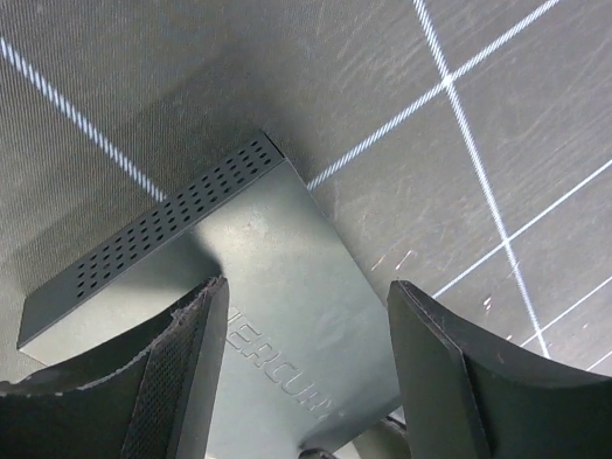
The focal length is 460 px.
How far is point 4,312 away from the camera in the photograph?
0.514 ft

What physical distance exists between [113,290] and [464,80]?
5.74 inches

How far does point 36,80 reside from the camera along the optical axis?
12.5 centimetres

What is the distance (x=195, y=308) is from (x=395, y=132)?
104 millimetres

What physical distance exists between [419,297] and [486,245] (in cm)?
12.7

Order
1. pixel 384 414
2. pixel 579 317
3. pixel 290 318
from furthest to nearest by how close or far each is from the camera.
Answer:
pixel 579 317
pixel 384 414
pixel 290 318

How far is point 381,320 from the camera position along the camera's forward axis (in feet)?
0.632

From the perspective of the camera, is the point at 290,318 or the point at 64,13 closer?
the point at 64,13

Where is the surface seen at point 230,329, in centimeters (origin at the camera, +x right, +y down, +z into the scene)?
(-2.7, 3.6, 16.5)

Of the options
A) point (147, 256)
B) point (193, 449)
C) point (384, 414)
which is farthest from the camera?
point (384, 414)

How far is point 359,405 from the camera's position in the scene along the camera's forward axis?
221 millimetres

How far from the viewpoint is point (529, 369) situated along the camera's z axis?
0.073 meters

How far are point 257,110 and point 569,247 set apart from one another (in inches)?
8.16

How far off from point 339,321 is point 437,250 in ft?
0.224

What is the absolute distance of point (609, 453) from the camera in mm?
44

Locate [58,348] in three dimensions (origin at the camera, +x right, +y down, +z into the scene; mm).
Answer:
(-78, 38, 146)

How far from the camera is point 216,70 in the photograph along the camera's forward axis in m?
0.140

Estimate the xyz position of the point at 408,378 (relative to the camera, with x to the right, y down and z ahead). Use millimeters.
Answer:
(27, 39, 118)

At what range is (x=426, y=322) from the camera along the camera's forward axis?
10.2 cm

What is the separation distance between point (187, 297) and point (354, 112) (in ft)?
0.288

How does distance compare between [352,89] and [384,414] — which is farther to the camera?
[384,414]

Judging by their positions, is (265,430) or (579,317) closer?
(265,430)

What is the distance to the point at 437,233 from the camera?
8.43 inches
